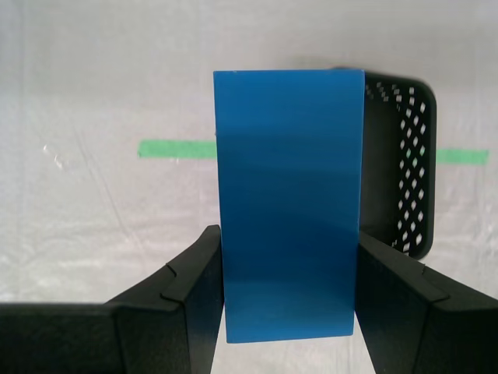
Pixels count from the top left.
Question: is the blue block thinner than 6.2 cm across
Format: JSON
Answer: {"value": true}

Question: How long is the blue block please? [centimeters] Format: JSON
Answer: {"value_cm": 7.7}

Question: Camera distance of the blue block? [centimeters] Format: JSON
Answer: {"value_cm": 8.1}

